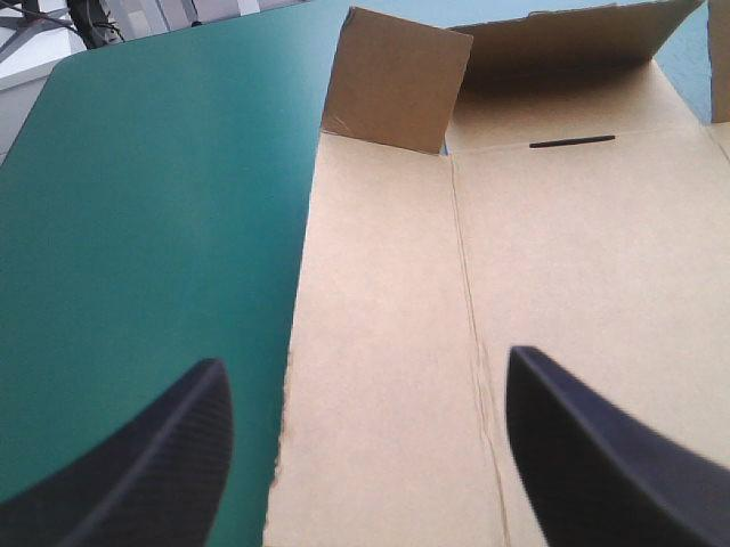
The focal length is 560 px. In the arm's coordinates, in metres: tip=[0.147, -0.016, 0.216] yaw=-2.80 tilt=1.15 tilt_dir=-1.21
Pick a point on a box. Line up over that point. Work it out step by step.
Box: at (564, 230)
Spot straight below the gripper: below the image
Error right in the image ≈ 0.123 m
Error up in the image ≈ 0.197 m
Image right, in the arm's axes = (cos(yaw), sin(yaw)) = (cos(-2.80), sin(-2.80)) = (-0.942, -0.335)
Image up, in the arm's axes = (-sin(yaw), cos(yaw)) = (0.335, -0.942)
Move = error right × image right + error up × image up = 0.123 × (-0.942, -0.335) + 0.197 × (0.335, -0.942) = (-0.050, -0.227) m
Goal = tip + move = (0.147, -0.016) + (-0.050, -0.227) = (0.097, -0.243) m
Length of the move = √((-0.050)² + (-0.227)²) = 0.232 m
Lined up before the move (within 0.02 m)? 0.232 ≥ 0.02, so no
